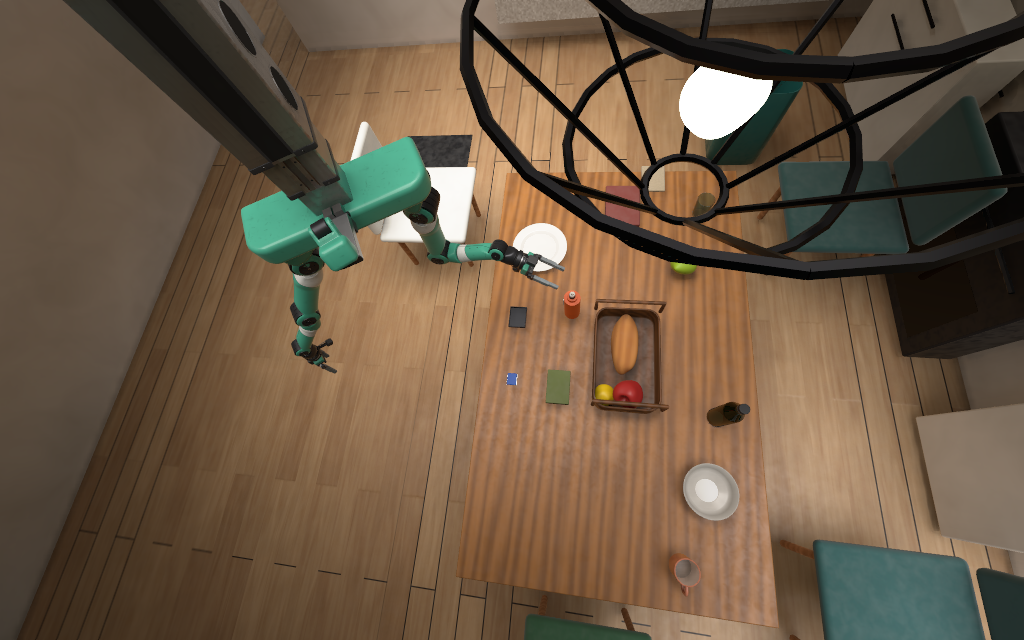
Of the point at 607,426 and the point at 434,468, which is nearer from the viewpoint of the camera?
the point at 607,426

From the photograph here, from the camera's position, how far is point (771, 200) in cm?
242.7

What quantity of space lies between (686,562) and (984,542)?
4.667 feet

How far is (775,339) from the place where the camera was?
7.744ft

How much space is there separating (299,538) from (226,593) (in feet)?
1.62

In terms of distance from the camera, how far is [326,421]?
257.2 cm

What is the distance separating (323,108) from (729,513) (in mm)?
4101

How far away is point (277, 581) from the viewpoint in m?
2.30

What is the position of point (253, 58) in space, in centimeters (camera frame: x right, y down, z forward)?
(-45.5, -46.1, 70.7)

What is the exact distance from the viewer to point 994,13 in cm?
192.0

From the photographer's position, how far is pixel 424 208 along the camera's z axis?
1195 millimetres

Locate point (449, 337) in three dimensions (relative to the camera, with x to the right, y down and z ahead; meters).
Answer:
(-0.413, 0.116, 2.648)

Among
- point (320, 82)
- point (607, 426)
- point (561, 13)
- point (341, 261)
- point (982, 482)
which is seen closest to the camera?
point (341, 261)

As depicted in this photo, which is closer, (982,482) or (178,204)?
(982,482)

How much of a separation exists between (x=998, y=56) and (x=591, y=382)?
2406 mm

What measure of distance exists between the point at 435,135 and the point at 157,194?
2154 mm

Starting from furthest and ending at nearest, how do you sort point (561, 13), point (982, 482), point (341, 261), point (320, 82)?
1. point (320, 82)
2. point (561, 13)
3. point (982, 482)
4. point (341, 261)

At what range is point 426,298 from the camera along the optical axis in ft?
9.08

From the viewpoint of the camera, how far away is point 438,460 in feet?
7.86

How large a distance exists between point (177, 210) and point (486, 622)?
370.2 centimetres

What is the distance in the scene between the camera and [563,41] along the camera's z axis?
3398mm

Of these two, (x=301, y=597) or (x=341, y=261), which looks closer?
(x=341, y=261)

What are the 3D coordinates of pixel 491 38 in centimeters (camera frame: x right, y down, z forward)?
(-2.2, -30.0, 42.7)
